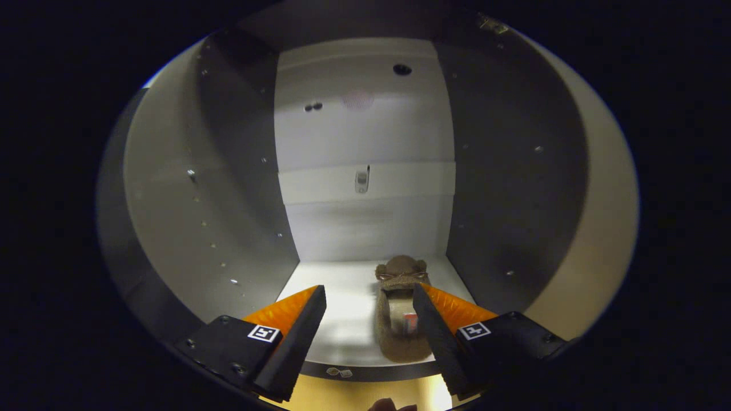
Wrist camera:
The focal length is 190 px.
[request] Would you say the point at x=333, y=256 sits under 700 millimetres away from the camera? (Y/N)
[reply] Y
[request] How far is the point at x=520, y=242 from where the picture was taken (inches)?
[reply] 6 inches
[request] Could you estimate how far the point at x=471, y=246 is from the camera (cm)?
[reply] 29 centimetres
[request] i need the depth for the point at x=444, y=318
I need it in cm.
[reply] 9 centimetres
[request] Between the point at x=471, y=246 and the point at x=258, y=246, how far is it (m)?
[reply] 0.36 metres
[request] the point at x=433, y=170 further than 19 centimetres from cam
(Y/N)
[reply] Y
